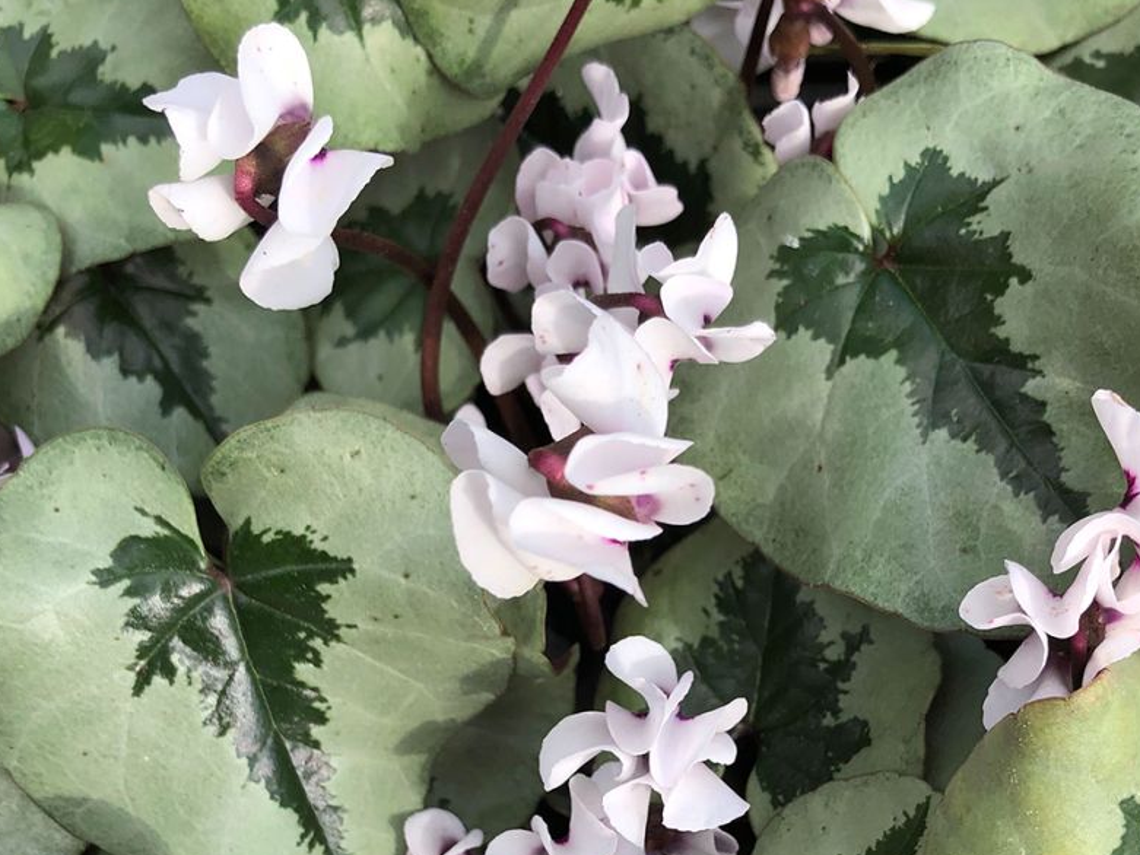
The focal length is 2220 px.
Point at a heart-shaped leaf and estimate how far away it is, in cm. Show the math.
Pixel: (946, 330)
Edge pixels: (793, 572), (1094, 92)
Apparent span = √((1094 - 793)² + (572 - 92)²) = 567 px
Physical span ≈ 5.0 cm
Distance from the camera = focal length · physical span / apparent span = 2220 · 5.0 / 567 = 19.6 cm
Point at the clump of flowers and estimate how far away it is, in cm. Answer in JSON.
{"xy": [1133, 549], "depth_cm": 18.5}
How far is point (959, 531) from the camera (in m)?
0.194
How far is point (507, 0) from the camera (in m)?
0.198
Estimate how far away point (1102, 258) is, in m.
0.192
